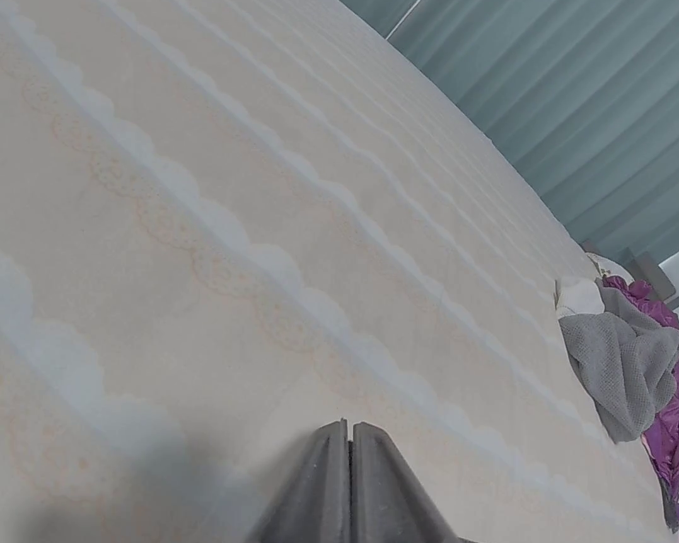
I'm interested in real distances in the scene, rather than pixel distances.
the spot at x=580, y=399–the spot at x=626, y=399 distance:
0.072 m.
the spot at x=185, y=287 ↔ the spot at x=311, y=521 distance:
0.078 m.
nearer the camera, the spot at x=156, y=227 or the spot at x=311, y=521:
The spot at x=311, y=521.
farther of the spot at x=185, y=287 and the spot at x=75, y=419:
The spot at x=185, y=287.
